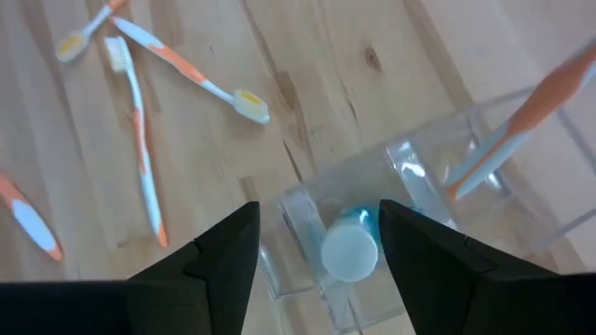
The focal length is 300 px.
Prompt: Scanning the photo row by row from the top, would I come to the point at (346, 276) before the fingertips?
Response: no

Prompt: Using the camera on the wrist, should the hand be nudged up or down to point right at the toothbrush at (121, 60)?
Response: up

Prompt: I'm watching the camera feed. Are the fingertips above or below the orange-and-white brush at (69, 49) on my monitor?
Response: below

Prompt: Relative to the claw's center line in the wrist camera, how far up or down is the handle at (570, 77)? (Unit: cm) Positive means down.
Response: -4.7

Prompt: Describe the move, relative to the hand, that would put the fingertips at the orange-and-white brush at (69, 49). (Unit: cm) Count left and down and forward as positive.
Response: [22.7, -5.9, 20.9]

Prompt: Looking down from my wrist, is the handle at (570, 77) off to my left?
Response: no

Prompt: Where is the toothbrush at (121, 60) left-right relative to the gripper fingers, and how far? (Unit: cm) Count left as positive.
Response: 16.2

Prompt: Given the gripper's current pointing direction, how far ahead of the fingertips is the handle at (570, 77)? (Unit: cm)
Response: 2.1

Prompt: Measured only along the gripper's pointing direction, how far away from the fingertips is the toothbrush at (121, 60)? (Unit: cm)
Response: 17.9

